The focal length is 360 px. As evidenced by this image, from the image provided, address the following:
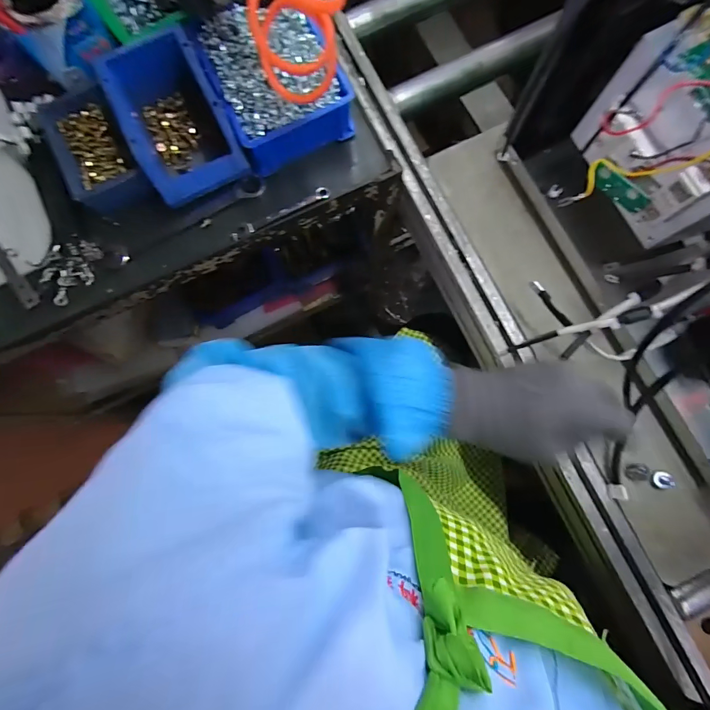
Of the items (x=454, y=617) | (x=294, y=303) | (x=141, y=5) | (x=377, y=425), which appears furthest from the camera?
(x=294, y=303)

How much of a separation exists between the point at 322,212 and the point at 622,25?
1.117 ft

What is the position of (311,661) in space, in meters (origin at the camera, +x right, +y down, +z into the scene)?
(-0.014, 0.100, 0.119)

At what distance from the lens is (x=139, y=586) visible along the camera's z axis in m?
0.121

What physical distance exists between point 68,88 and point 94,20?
0.298 ft

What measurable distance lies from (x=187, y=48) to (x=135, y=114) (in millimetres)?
106

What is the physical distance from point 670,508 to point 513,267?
0.336 meters

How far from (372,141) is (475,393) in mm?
388

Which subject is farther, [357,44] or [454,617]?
[357,44]

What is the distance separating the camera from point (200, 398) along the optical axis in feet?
0.734

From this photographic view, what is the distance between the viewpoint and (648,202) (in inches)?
14.02

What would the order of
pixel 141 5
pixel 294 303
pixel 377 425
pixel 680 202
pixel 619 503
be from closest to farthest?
pixel 377 425 < pixel 680 202 < pixel 619 503 < pixel 141 5 < pixel 294 303

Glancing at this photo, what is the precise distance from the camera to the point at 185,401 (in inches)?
8.53

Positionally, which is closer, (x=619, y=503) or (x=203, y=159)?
(x=619, y=503)

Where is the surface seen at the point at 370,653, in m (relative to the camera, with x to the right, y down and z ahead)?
(0.006, 0.106, 0.130)

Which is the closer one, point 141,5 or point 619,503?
point 619,503

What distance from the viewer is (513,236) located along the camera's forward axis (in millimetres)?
481

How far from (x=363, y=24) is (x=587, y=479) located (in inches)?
28.14

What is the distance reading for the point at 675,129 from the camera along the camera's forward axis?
31.9 cm

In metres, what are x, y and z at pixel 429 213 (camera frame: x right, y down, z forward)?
(0.100, -0.189, 0.486)

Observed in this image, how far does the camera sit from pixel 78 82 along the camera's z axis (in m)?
0.475

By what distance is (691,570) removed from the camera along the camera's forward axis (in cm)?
41.5

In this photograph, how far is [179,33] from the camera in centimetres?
43.1
